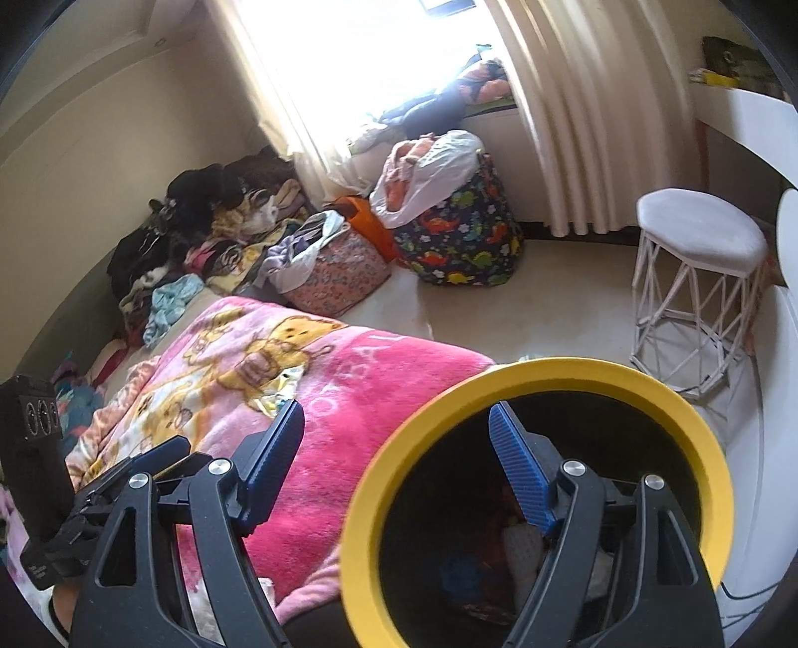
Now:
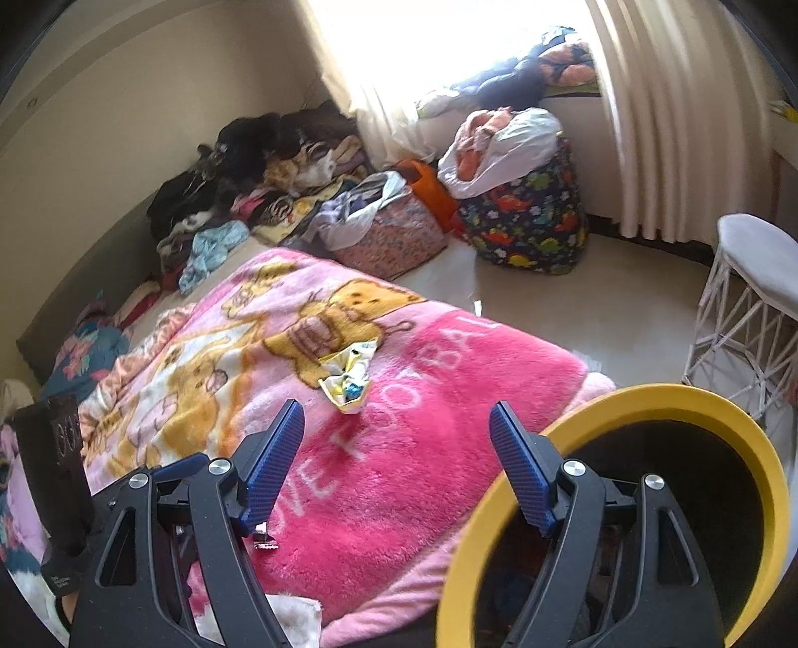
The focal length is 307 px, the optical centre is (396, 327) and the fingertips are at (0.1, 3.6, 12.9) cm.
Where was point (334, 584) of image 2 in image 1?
[280, 563]
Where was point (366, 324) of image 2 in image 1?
[297, 353]
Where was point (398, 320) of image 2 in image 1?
[321, 346]
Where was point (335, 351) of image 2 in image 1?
[273, 378]
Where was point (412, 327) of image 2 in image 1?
[332, 349]
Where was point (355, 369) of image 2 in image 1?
[286, 389]
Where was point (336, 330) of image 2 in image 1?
[274, 361]
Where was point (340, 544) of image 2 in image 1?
[282, 528]
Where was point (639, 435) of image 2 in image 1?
[541, 411]
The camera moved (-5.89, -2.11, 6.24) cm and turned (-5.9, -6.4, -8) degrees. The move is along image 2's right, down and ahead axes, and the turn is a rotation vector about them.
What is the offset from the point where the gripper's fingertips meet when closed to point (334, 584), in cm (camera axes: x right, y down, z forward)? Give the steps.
Same point in image 1: (280, 563)
Lens distortion: too large to triangulate
Depth ≈ 16.5 cm
Right of the camera ≈ -4.7 cm
Down from the camera ≈ 19.3 cm
Offset = (right, down, depth) − fingertips = (-4.7, 19.3, 16.5) − (0.1, 3.6, 12.9) = (-4.8, 15.7, 3.6) cm
Is that point where the fingertips would close? no
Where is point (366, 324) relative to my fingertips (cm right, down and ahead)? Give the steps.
Same point in image 1: (297, 353)
Lens distortion: too large to triangulate
Depth ≈ 37.9 cm
Right of the camera = (x − centre x) × depth / focal length = (366 − 396) × 37.9 / 307 = -3.7 cm
Down from the camera = (y − centre y) × depth / focal length = (324 − 327) × 37.9 / 307 = -0.4 cm
Offset = (right, down, depth) − fingertips = (-3.7, -0.4, 37.9) − (0.1, 3.6, 12.9) = (-3.8, -4.0, 25.0) cm
Is that point where the fingertips would close? no
